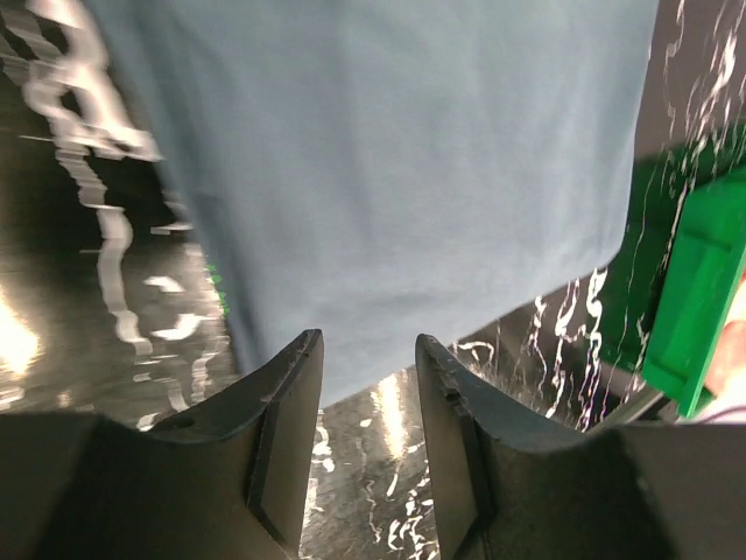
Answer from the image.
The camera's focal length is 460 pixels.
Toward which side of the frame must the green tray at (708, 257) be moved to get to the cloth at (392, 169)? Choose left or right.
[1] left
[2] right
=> 1
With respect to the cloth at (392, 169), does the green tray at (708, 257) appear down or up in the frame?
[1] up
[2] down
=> 2
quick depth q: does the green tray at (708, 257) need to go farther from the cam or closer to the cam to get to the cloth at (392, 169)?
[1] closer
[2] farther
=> 1
